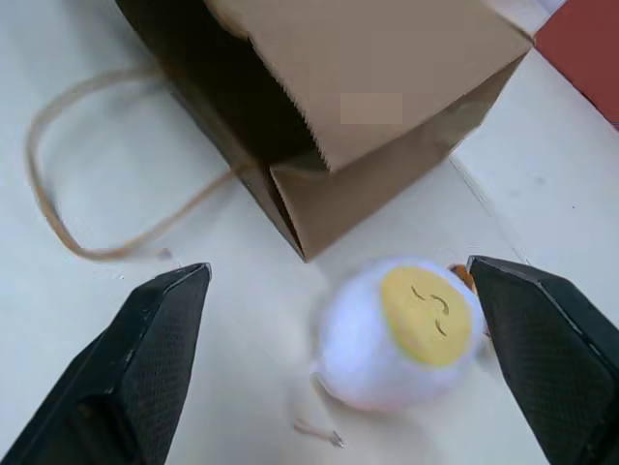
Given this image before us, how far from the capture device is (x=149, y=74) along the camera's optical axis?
0.236 m

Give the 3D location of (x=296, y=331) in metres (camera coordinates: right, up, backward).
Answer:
(-0.004, -0.048, -0.186)

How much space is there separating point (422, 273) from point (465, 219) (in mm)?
113

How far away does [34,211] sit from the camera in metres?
0.173

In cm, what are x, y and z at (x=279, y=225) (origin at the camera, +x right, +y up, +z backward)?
(-1.4, 0.4, -21.2)

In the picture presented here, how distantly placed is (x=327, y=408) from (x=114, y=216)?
0.445ft

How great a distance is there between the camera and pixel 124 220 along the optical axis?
0.186 meters

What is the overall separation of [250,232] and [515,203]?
21.3 cm

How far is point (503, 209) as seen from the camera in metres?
0.284

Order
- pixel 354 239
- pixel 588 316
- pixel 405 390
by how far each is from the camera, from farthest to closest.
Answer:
pixel 354 239 > pixel 405 390 > pixel 588 316

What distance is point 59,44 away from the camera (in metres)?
0.225

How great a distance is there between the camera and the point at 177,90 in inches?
9.36

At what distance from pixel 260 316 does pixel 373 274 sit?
0.058 m

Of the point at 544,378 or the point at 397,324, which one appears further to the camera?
the point at 397,324

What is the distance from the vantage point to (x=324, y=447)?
162 millimetres

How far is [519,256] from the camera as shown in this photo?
0.872ft

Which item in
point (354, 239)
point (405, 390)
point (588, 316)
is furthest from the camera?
point (354, 239)

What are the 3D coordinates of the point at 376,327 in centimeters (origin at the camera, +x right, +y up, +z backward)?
(2.9, -3.8, -15.3)

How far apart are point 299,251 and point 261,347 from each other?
56 millimetres

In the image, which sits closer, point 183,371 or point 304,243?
point 183,371

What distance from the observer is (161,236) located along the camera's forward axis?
188 millimetres

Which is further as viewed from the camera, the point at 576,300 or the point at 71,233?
the point at 71,233

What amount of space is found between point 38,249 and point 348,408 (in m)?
0.156
